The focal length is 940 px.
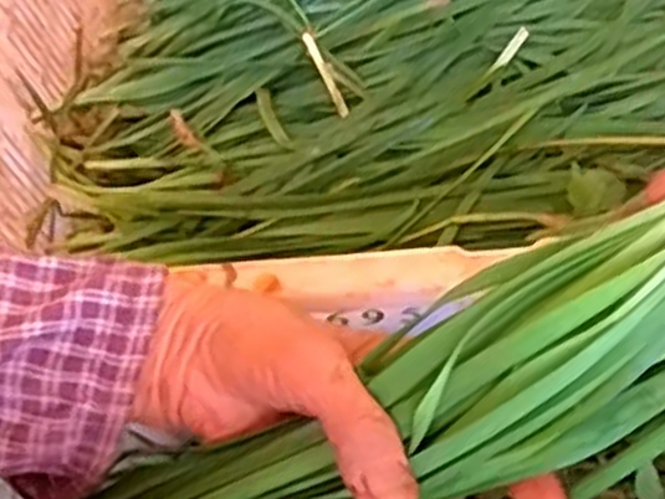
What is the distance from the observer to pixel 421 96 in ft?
2.02

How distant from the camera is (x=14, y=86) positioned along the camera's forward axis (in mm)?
726

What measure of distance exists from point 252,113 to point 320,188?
0.11m

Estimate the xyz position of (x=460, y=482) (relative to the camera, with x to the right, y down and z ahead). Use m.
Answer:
(0.040, 0.073, 0.287)

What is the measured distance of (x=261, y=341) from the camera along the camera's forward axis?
0.32 meters

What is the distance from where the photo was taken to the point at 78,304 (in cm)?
33.5

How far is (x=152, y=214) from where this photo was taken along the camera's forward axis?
0.64 metres

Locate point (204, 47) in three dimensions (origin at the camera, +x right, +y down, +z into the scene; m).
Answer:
(-0.096, -0.154, 0.759)

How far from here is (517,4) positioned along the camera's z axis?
0.64 meters

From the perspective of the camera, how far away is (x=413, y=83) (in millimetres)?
623

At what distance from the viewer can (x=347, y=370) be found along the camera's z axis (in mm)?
302

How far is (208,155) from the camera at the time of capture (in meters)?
0.67

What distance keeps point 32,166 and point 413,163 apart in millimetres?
295

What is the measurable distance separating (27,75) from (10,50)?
2.5cm

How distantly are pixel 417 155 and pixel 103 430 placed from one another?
29.8 cm

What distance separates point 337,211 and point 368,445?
1.026 feet

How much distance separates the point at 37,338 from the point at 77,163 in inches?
15.73

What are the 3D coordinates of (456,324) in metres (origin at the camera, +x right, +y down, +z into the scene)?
(0.037, 0.023, 0.280)
